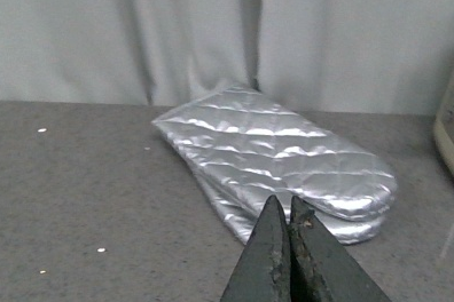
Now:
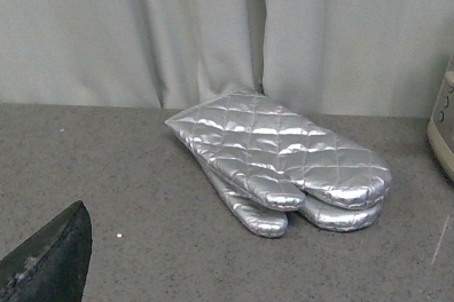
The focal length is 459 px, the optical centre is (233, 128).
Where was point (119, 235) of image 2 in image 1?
[101, 249]
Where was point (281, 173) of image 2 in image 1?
[277, 179]
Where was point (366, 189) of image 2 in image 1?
[370, 199]
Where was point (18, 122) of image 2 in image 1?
out of view
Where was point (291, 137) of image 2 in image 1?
[288, 139]
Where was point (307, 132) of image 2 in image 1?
[306, 133]
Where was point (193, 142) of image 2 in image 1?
[182, 145]
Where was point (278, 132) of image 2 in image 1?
[274, 133]
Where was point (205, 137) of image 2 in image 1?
[196, 139]
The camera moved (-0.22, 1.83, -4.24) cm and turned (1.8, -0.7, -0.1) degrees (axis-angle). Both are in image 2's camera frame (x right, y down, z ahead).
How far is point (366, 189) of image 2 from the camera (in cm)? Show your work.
Match in image 1: (370, 199)
Lens distortion: small
With the camera's turn undone = (370, 199) rotated by (-1.8, 0.7, 0.1) degrees = (377, 214)
Parallax in y = 214 - 189 = 25 px
Pixels from centre = 214 - 128 = 86 px
Depth = (focal length * move down - pixels from centre * move ahead) / parallax = (459 * 1.83 - 86 * (-4.24)) / 25 = (839.97 - (-364.64)) / 25 = 1204.61 / 25 = 48.2 cm
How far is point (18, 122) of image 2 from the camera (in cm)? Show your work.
Match in image 1: out of view, so can't triangulate
Estimated depth: about 64.7 cm
